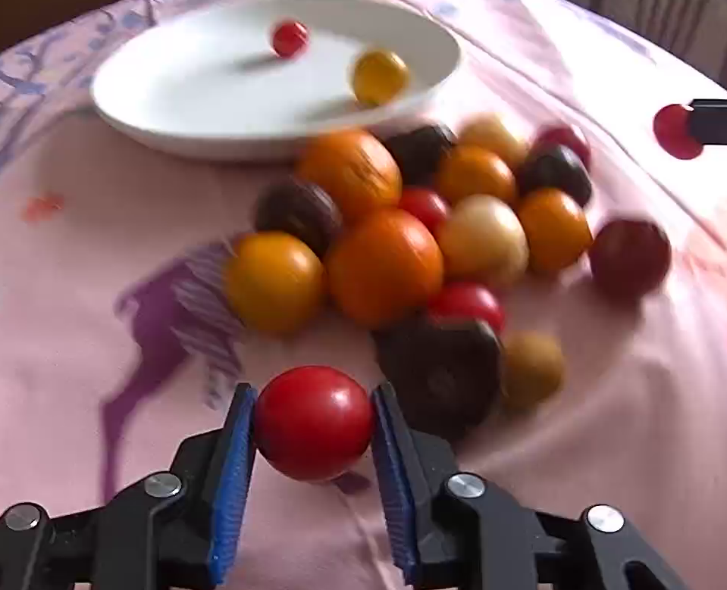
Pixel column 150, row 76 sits 29.8cm from the camera.
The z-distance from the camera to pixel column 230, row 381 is 17.1cm.
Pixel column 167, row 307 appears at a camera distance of 19.1cm.
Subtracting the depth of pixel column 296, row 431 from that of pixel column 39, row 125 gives 18.8cm.
